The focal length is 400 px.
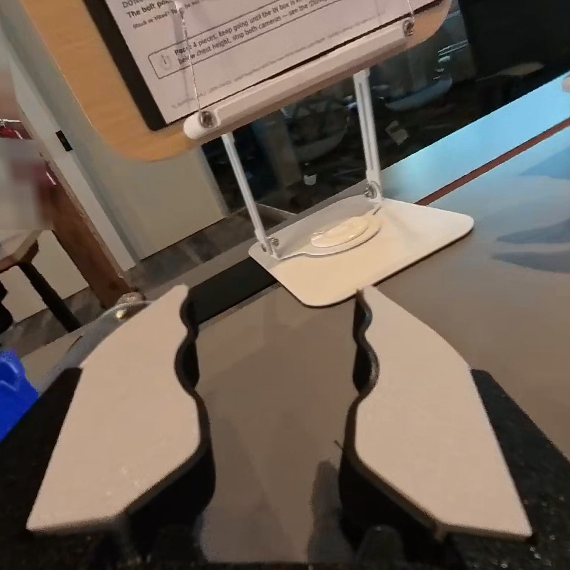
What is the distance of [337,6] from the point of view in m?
0.35

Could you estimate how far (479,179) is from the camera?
17.54 inches

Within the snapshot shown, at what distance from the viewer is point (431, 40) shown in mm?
3386

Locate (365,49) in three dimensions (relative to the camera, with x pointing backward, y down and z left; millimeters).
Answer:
(-345, -187, -64)

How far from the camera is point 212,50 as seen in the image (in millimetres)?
324

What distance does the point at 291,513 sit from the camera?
17.7 cm

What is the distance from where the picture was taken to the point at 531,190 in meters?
0.38

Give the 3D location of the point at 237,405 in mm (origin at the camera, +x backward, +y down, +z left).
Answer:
(-259, 81, 31)

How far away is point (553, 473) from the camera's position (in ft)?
0.22

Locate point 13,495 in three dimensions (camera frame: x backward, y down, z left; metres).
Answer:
(-0.061, 0.034, 0.044)

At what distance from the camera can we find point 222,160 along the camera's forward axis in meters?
3.83

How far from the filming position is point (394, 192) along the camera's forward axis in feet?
1.66
